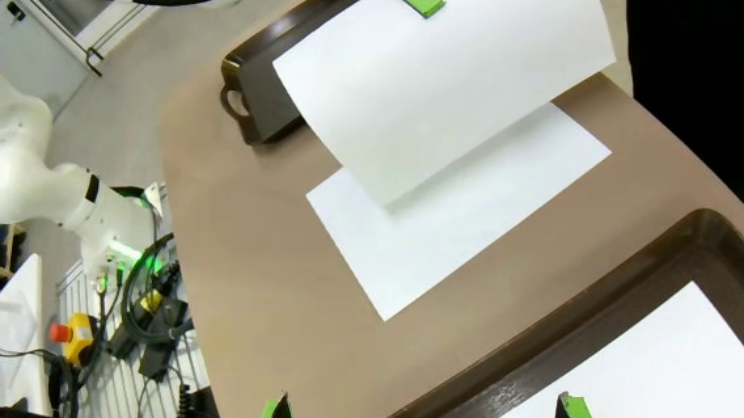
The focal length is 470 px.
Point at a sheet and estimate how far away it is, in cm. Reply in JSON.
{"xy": [402, 245], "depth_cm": 50.6}
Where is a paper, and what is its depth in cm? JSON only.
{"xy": [400, 91], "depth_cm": 39.6}
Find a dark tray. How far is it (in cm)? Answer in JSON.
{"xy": [702, 250], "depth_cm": 39.6}
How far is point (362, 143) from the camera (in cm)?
41.5
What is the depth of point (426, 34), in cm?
37.8
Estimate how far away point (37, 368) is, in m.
0.759
